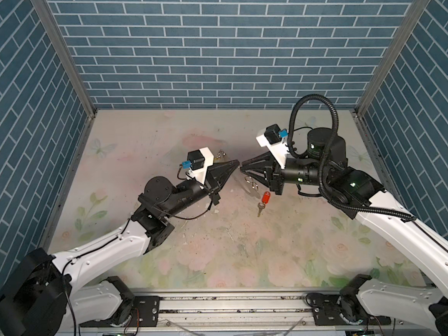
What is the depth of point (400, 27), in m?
0.973
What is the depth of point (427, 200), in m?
0.889
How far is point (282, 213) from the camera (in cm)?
93.6
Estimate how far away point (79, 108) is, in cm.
119.3
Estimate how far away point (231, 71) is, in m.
1.115
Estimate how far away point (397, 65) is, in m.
1.042
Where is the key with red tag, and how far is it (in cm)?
(265, 199), 96.6 cm
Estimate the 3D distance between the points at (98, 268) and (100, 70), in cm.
82.6
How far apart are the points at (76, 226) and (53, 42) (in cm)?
63.0
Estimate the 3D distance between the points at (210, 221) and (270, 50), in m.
0.644
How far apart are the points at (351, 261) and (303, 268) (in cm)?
15.1
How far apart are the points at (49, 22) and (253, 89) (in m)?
0.773
